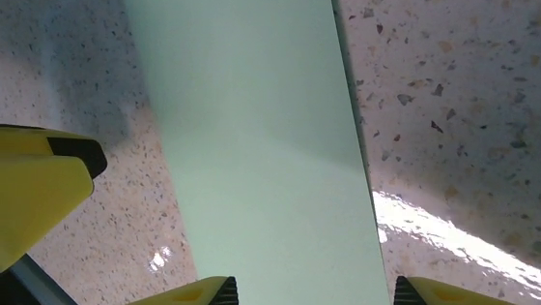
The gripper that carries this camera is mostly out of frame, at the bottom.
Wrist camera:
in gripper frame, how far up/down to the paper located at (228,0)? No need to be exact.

Move 0.06 m up.

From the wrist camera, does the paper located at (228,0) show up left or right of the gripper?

Left, I think.

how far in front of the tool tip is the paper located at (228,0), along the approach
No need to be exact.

About 0.08 m along the axis.

